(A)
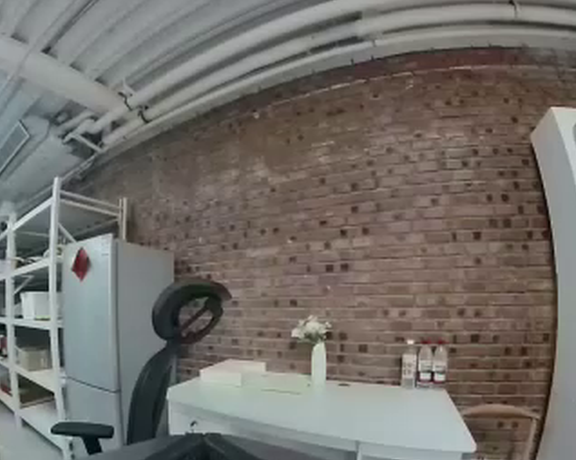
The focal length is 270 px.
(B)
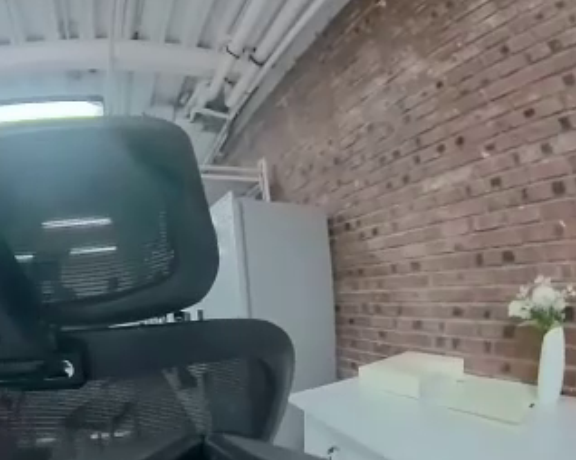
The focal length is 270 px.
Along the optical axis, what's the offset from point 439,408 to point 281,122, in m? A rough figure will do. Roughly 1.3 meters.
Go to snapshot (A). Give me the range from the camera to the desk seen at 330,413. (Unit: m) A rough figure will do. Roughly 0.9 meters.
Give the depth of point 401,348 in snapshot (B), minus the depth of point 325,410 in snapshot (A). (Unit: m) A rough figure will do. 0.2 meters.
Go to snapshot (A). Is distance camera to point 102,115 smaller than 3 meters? Yes.
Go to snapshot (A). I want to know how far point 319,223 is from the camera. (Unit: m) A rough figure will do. Roughly 1.6 meters.
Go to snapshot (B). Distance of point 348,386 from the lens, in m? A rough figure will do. Roughly 0.9 meters.
